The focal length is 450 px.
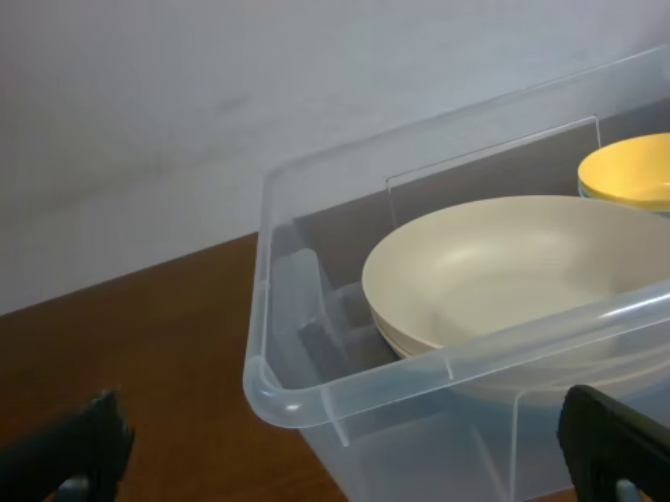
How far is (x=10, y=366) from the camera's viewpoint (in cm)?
51.2

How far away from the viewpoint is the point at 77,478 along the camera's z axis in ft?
0.263

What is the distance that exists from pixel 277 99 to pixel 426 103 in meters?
0.191

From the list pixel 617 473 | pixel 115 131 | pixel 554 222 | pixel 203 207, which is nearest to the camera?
pixel 617 473

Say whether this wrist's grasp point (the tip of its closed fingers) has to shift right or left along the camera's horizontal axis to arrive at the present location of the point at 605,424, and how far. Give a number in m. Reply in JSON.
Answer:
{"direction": "right", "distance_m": 0.046}

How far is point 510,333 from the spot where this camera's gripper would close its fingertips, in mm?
85

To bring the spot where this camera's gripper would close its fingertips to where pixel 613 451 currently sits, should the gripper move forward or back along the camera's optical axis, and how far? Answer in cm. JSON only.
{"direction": "back", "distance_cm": 1.9}

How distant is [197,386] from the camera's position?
0.387 metres

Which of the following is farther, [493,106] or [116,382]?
[116,382]

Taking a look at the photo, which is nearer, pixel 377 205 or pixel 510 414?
pixel 510 414

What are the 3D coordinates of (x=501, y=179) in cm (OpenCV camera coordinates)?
(15.0, -6.5, 40.4)

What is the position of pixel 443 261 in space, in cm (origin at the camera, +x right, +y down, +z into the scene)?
(8.4, 0.8, 34.8)

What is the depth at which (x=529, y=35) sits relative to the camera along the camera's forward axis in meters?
0.559

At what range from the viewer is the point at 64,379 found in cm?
45.7

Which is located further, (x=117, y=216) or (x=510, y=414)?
(x=117, y=216)

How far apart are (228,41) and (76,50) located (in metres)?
0.171

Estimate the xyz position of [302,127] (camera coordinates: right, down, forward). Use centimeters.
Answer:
(-4.1, -15.7, 58.0)

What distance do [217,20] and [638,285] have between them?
19.49 inches

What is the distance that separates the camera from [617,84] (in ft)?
1.234

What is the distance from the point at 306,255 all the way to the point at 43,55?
0.420 meters

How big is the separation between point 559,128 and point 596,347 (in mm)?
270

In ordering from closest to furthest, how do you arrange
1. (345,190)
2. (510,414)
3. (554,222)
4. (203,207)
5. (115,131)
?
(510,414) < (554,222) < (345,190) < (115,131) < (203,207)

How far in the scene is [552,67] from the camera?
58.0 cm

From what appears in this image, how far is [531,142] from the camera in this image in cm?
39.2

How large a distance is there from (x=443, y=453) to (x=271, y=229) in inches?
6.16

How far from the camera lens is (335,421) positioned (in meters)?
0.163

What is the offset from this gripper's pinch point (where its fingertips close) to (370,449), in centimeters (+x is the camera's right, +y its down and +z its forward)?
(1.2, 4.6, 8.5)
